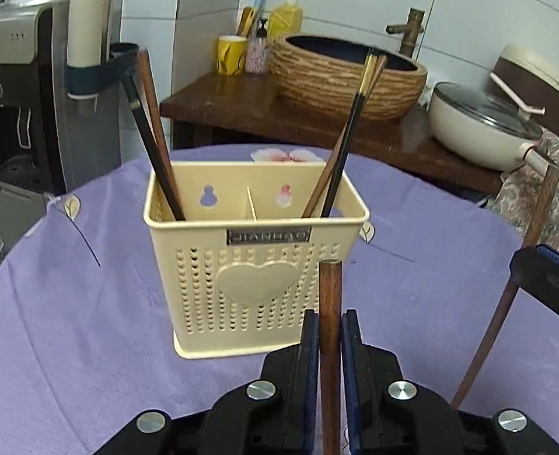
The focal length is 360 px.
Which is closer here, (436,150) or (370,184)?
(370,184)

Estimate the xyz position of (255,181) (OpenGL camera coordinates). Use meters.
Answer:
(-0.019, 0.035, -0.273)

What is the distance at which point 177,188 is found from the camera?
10.24 inches

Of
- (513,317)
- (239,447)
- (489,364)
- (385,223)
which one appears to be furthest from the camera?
(385,223)

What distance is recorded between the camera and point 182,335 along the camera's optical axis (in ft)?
0.915

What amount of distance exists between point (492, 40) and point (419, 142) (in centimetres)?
53.3

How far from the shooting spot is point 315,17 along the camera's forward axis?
97.3 cm

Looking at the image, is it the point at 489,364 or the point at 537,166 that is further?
the point at 537,166

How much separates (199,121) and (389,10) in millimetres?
669

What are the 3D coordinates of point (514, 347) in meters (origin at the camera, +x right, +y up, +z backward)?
(0.259, -0.137, -0.323)

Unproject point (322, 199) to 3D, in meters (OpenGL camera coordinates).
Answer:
(0.034, 0.022, -0.280)

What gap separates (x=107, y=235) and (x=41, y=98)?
0.405m

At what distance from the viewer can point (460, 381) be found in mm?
296

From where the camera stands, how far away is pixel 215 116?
2.450 ft

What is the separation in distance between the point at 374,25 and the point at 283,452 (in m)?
1.140

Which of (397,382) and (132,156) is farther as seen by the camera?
(132,156)

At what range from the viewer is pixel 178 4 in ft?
2.210

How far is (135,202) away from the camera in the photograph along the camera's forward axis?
0.441 meters

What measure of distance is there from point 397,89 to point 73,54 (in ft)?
2.185

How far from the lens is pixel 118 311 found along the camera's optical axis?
32.0 centimetres

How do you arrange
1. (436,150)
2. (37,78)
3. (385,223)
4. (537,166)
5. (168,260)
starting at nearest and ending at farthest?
(168,260) → (385,223) → (37,78) → (537,166) → (436,150)

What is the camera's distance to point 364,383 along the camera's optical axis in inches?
3.01

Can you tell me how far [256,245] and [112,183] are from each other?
337 millimetres
